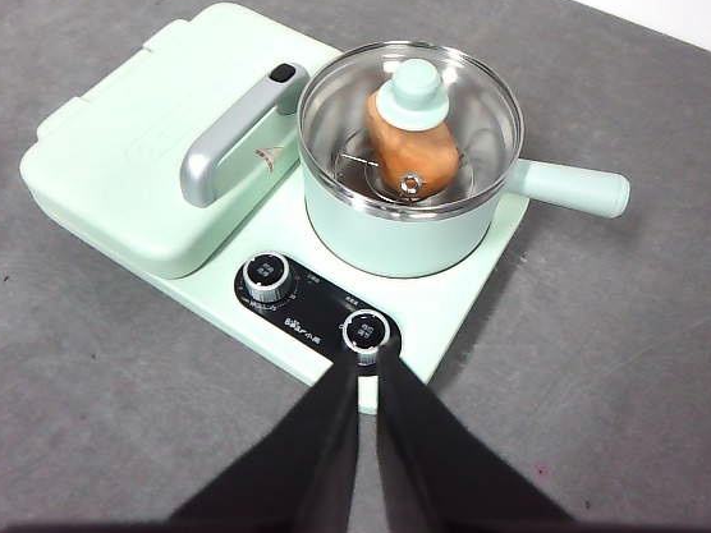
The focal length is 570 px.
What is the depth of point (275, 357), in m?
0.40
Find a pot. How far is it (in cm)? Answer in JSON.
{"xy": [388, 233], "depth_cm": 38.2}
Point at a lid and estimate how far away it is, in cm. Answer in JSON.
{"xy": [101, 166], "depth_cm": 43.7}
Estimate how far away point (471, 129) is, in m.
0.44
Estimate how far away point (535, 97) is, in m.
0.62
